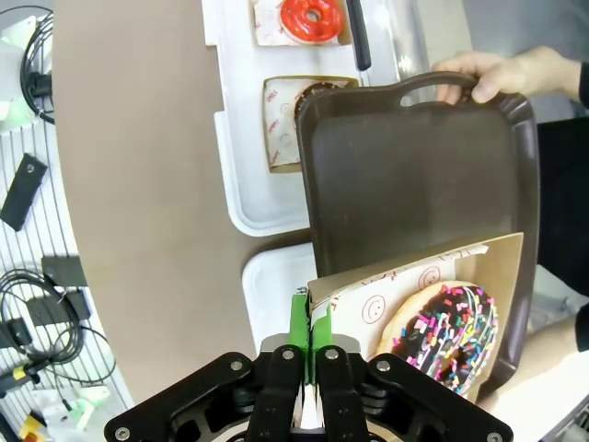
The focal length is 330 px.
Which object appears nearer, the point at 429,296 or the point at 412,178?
the point at 429,296

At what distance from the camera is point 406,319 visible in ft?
0.562

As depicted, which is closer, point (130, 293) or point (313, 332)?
point (313, 332)

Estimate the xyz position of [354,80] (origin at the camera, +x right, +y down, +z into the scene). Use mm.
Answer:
(88, -219, 458)

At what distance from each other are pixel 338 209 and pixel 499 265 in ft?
0.427

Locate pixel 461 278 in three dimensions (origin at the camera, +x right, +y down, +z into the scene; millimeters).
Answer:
(107, 32, 197)

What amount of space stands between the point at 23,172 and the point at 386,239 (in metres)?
0.648

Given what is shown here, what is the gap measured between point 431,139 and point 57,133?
489mm

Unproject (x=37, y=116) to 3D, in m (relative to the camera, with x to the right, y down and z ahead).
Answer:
(-0.492, -0.214, 0.476)

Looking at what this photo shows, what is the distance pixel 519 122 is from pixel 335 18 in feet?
0.956

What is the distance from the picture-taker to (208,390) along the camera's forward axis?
0.289ft

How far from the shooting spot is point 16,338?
0.530 metres

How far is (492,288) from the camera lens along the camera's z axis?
0.199 m

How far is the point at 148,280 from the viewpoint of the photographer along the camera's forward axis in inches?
18.38

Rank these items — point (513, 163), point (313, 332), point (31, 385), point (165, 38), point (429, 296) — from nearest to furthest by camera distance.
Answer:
point (313, 332) < point (429, 296) < point (513, 163) < point (165, 38) < point (31, 385)

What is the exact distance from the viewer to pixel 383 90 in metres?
0.254

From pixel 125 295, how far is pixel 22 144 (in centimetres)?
38.7

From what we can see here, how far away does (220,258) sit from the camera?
488mm

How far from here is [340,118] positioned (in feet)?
0.839

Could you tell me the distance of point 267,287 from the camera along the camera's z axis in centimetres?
50.8

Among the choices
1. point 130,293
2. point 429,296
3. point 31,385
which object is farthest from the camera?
point 31,385

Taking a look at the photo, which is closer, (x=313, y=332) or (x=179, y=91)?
(x=313, y=332)

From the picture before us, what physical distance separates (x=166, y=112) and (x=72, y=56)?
185mm
